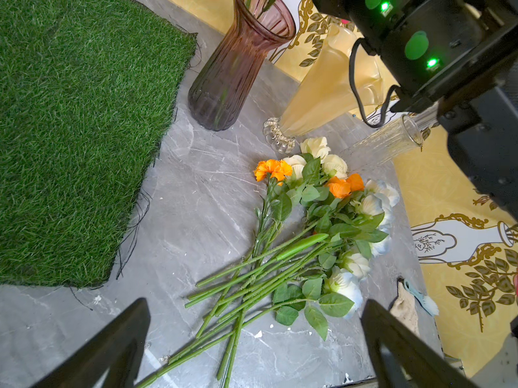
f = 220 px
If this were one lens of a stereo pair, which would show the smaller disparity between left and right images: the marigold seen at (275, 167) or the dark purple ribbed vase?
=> The marigold
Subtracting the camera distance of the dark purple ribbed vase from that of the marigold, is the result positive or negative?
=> Positive
